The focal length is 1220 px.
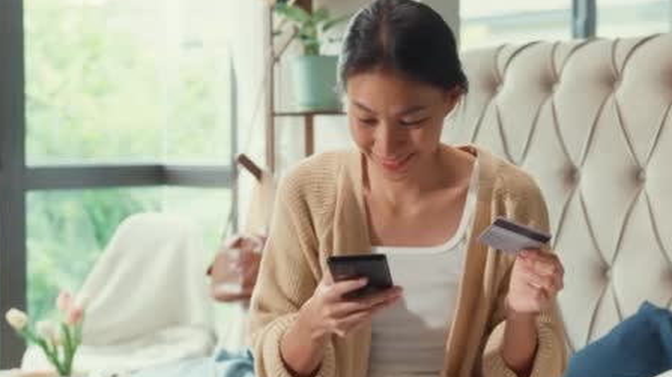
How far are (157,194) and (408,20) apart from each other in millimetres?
3082

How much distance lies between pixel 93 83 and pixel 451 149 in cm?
280

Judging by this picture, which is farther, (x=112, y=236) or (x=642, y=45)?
(x=112, y=236)

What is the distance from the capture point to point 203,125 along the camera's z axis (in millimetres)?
4631

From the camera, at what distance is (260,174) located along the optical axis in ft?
12.8

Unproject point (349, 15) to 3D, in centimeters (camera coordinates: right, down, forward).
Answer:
(4, -55, 385)

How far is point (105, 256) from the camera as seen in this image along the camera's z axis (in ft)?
13.5

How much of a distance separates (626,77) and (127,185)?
2553 mm

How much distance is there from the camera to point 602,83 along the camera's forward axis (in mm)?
2519

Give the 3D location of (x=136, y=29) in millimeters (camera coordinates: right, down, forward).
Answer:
(-749, -597, 4570)

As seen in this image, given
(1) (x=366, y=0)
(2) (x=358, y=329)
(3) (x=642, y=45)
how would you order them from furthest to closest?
1. (1) (x=366, y=0)
2. (3) (x=642, y=45)
3. (2) (x=358, y=329)

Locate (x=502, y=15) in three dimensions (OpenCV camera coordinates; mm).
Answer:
(712, -738, 5158)

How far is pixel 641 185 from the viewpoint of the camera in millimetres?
2435

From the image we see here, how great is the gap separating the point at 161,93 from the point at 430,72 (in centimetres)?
300

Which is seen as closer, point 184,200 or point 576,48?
point 576,48

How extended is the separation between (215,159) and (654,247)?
2.52 meters

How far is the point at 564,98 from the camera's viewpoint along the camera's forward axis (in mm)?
2561

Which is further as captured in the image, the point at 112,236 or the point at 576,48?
the point at 112,236

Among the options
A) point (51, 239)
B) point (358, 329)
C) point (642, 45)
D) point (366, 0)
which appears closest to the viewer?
point (358, 329)

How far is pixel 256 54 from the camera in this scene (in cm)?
401

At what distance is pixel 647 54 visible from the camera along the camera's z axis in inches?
97.0

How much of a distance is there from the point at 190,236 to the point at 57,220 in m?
0.58

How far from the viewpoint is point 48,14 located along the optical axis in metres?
4.36
